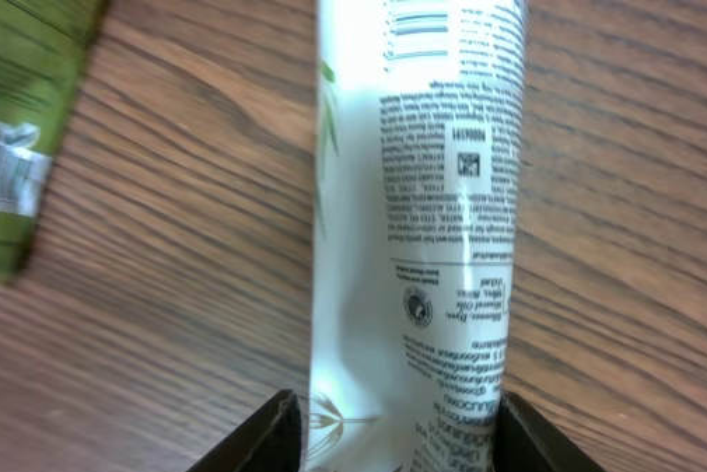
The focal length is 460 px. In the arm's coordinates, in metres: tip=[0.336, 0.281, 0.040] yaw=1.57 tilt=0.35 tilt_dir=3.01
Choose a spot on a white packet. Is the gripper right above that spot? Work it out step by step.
White packet: at (422, 56)
Spot straight below the gripper: (388, 350)
Error right in the picture ≈ 0.005 m
Error up in the picture ≈ 0.072 m
Picture right, in the arm's axes = (cos(yaw), sin(yaw)) = (cos(1.57), sin(1.57)) = (0.001, 1.000)
Picture up, in the arm's axes = (-sin(yaw), cos(yaw)) = (-1.000, 0.001)
Move = error right × picture right + error up × picture up = 0.005 × (0.001, 1.000) + 0.072 × (-1.000, 0.001) = (-0.072, 0.005) m
New position = tip + move = (0.336, 0.281) + (-0.072, 0.005) = (0.264, 0.286) m
Distance to move = √((-0.072)² + 0.005²) = 0.072 m
Lined up (within 0.02 m)? 0.072 ≥ 0.02, so no
